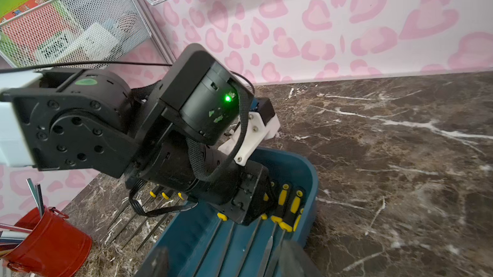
Estimate the distance from the fingertips to the black-and-yellow handle at (x=288, y=223).
A. 21 centimetres B. 31 centimetres

A

